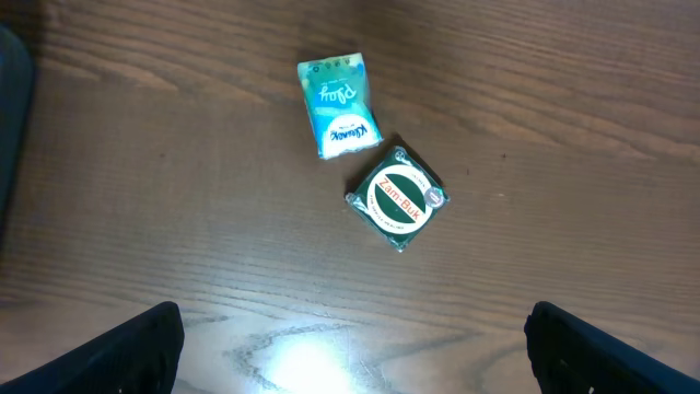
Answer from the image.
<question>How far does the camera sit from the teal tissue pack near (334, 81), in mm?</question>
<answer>Estimated at 273 millimeters.</answer>
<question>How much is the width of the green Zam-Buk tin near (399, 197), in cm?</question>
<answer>Approximately 6.0 centimeters.</answer>
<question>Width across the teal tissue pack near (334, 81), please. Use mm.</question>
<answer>I'd estimate 49 millimeters.</answer>
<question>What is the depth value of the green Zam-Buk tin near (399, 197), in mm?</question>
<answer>Roughly 291 millimeters from the viewpoint.</answer>
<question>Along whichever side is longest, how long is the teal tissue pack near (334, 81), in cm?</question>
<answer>7.4 centimeters, roughly.</answer>
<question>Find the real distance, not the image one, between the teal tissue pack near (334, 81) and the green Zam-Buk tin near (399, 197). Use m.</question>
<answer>Approximately 0.105 meters.</answer>
